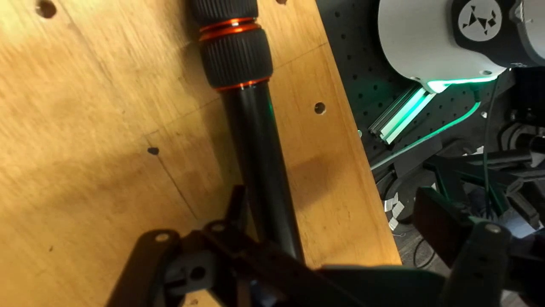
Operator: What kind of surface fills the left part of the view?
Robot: A light wooden board
Operator: Not the pixel distance, the real one: how far is pixel x=219, y=201 from pixel x=190, y=284? [mm] Roughly is fine. Just the number.
Robot: 107
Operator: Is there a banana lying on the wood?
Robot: No, there isn't.
Operator: Say the depth of pixel x=190, y=284. [mm] Roughly is fine. Just the number.
Robot: 114
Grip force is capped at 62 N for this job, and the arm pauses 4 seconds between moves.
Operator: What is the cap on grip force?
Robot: 62 N
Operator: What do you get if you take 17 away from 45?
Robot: 28
Operator: Pixel x=99, y=145 to the rod near x=259, y=149, how far? [mm] Roughly is fine. Just the number.
Robot: 94
Operator: how far away is the rod near x=259, y=149 from the camera in this shot
[mm] Roughly is fine. Just the number.
Robot: 176
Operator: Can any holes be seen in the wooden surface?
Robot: Yes, a few.
